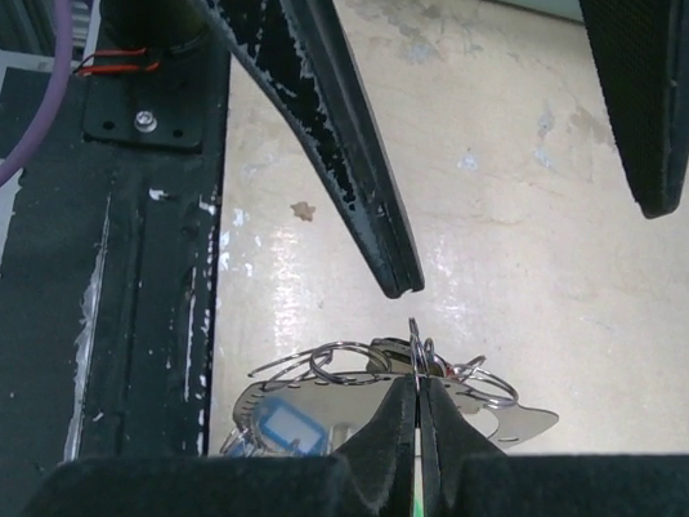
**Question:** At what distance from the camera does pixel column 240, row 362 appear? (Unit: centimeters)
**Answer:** 34.1 centimetres

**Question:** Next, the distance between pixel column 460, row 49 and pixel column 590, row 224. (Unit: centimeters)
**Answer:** 18.9 centimetres

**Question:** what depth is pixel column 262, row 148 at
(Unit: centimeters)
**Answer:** 40.2 centimetres

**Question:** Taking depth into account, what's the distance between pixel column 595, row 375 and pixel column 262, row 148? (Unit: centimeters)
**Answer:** 28.5 centimetres

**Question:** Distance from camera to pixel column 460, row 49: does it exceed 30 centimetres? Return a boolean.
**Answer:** True

